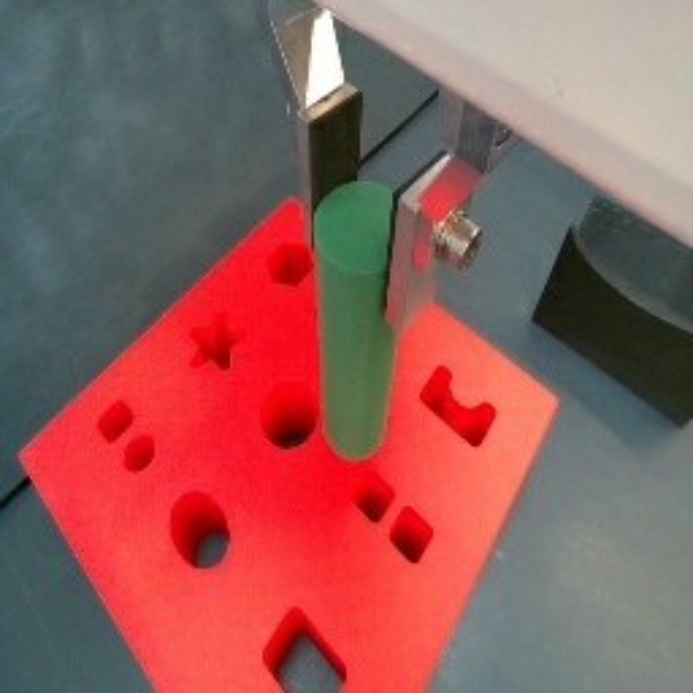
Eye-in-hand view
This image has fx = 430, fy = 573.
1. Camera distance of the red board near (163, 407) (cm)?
25.9 cm.
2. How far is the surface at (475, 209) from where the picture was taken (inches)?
16.4 in.
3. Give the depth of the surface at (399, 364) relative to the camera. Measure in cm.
27.2 cm.
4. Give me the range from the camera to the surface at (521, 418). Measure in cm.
25.4 cm.
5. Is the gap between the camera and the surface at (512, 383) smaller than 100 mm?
No.
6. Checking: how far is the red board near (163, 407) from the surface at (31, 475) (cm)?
7.6 cm.
